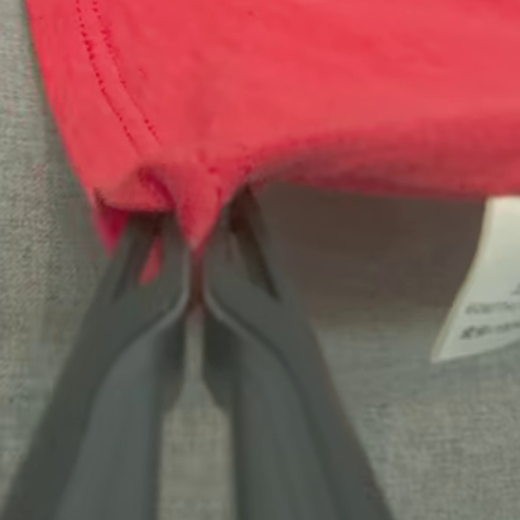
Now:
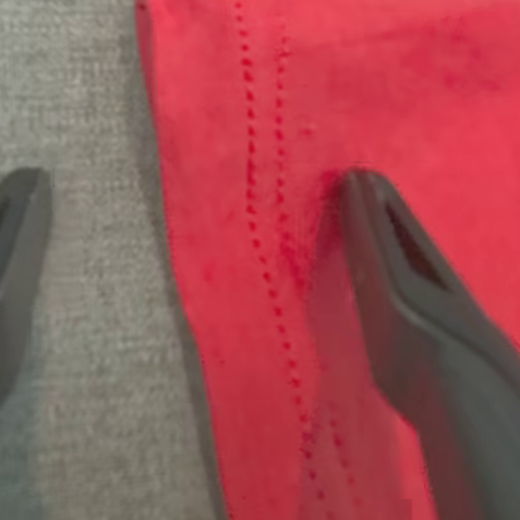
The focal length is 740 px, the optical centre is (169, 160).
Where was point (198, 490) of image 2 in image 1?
out of view
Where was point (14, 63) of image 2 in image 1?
out of view
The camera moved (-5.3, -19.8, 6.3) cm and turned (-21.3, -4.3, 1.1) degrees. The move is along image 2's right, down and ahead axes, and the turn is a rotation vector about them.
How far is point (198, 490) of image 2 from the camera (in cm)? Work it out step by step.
In image 1: out of view, so can't triangulate
Estimated depth ≈ 9.2 cm
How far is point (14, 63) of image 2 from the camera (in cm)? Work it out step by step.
In image 1: out of view, so can't triangulate
Estimated depth ≈ 9.7 cm
